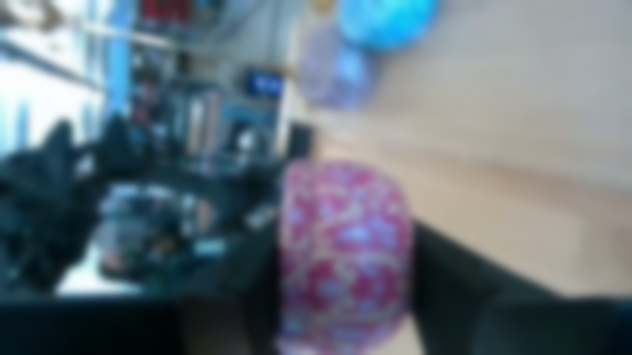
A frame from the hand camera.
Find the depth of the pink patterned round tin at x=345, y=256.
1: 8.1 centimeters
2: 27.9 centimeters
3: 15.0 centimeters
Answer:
1: 8.1 centimeters
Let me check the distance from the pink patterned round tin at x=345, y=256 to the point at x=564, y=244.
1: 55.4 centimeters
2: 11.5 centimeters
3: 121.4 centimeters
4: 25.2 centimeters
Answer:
4: 25.2 centimeters
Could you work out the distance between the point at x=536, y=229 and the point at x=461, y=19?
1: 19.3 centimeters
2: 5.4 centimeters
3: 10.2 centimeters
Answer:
1: 19.3 centimeters
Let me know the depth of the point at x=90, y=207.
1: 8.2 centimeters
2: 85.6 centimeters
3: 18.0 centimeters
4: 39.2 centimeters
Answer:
4: 39.2 centimeters
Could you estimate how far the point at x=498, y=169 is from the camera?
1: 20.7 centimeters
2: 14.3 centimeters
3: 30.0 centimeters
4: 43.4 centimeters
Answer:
3: 30.0 centimeters
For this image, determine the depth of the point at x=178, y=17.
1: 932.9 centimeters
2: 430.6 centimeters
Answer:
2: 430.6 centimeters
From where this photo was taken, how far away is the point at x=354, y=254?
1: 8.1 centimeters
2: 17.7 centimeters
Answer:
1: 8.1 centimeters
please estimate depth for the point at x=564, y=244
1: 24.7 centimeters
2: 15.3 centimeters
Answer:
1: 24.7 centimeters
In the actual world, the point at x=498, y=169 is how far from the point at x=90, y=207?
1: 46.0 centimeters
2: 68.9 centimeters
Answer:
1: 46.0 centimeters
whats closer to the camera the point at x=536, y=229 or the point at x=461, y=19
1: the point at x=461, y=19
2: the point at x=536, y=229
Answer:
1: the point at x=461, y=19
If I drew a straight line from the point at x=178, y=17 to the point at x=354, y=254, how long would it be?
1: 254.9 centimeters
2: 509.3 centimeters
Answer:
2: 509.3 centimeters
